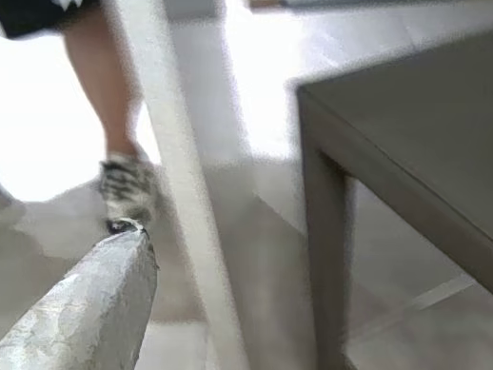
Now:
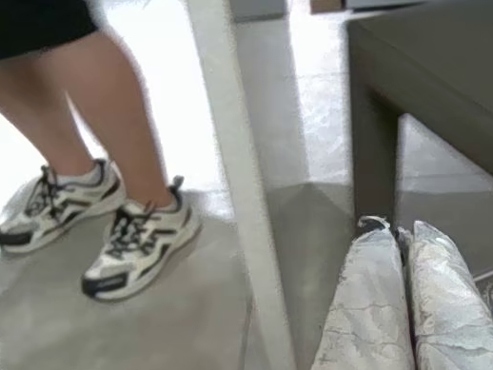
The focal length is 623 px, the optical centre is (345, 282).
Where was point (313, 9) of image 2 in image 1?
[252, 7]
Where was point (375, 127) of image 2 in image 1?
[327, 185]
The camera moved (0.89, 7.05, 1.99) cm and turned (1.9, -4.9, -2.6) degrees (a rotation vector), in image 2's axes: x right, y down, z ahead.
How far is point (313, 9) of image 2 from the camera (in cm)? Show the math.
Match in image 1: (252, 7)
Lens distortion: small
Corrected for the turn = (252, 7) rotated by (-1.9, 4.9, 2.6) degrees = (319, 31)
Parallax in y = 31 - 9 = 22 px
Pixels from centre = 31 - 282 = -251 px
Depth = (focal length · move down - pixels from centre · move ahead) / parallax = (623 · 7.05 - (-251) · 1.99) / 22 = (4392.15 - (-499.49)) / 22 = 4891.64 / 22 = 222.3 cm
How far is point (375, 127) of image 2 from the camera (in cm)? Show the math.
Match in image 1: (327, 185)
Lens distortion: small
Corrected for the turn = (327, 185) rotated by (-1.9, 4.9, 2.6) degrees = (384, 206)
Parallax in y = 206 - 127 = 79 px
Pixels from centre = 206 - 282 = -76 px
Depth = (focal length · move down - pixels from centre · move ahead) / parallax = (623 · 7.05 - (-76) · 1.99) / 79 = (4392.15 - (-151.24)) / 79 = 4543.39 / 79 = 57.5 cm
